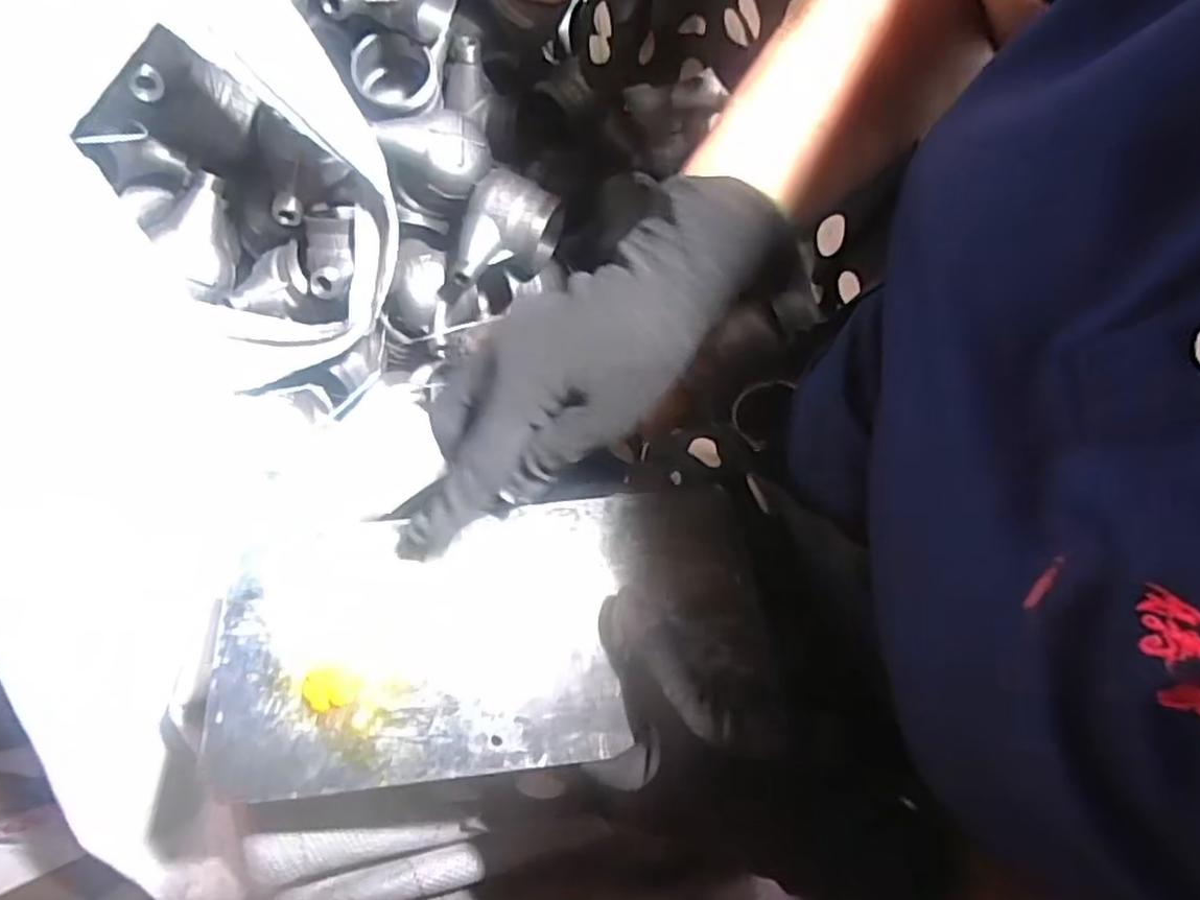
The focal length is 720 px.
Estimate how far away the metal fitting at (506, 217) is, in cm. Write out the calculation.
Endpoints: (518, 173), (518, 277)
Real size ≈ 10.3 cm
Size in the image = 277 - 173 = 104 px
Depth = focal length · real size / size in the image = 720 · 10.3 / 104 = 71.3 cm
